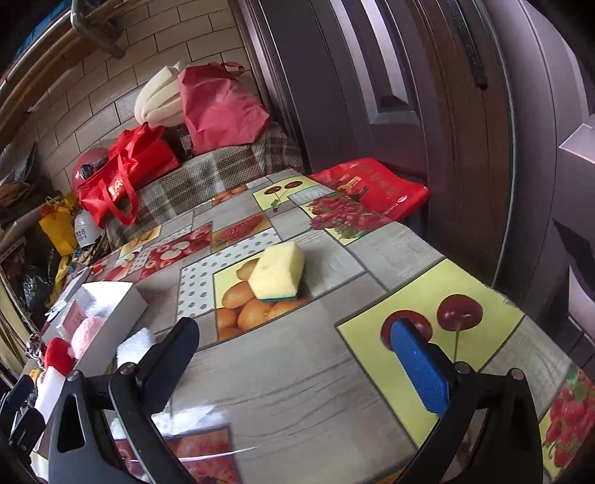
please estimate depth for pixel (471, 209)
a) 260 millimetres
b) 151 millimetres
a
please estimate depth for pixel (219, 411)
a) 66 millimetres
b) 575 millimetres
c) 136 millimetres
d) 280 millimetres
c
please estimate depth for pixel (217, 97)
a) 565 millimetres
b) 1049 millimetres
a
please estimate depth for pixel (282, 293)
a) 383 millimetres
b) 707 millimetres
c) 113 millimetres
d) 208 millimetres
d
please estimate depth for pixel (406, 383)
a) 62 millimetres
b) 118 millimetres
b
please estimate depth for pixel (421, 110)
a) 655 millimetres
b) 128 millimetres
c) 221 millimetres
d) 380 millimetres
d
